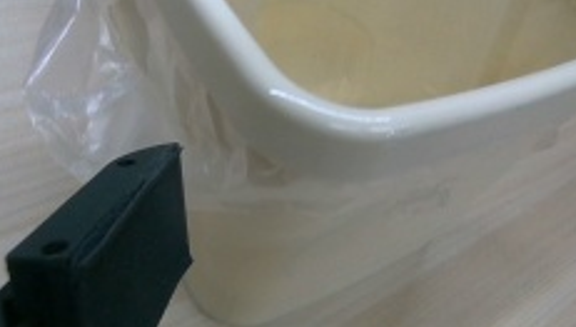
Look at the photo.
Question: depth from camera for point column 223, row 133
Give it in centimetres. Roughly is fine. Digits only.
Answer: 14

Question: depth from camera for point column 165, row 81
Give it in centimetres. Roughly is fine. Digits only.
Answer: 17

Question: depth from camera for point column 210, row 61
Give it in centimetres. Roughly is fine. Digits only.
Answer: 13

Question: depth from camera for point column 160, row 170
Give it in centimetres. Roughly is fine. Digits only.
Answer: 8

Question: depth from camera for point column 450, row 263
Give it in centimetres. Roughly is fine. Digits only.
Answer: 28

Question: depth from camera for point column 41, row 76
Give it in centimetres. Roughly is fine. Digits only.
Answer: 19

